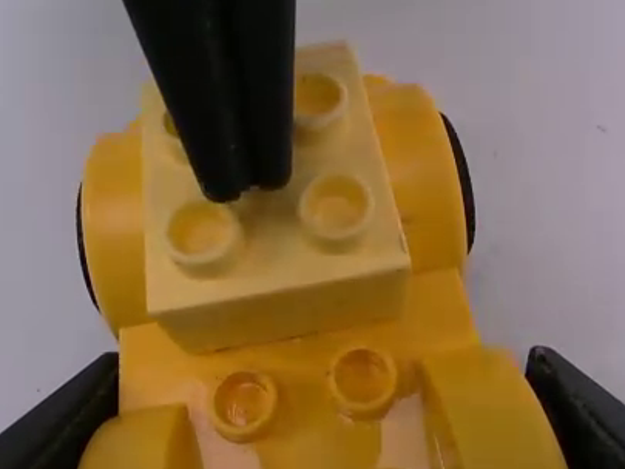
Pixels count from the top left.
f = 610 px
> Please state the horizontal and vertical adjustment that aligns the gripper's axis with the block near (306, 258). Roughly is fine. Write numbers in words.
three millimetres left, then twenty-nine millimetres up
> What's the z-distance of the block near (306, 258) from the camera? Roughly is fine. Write numbers in words.
seventy-five millimetres
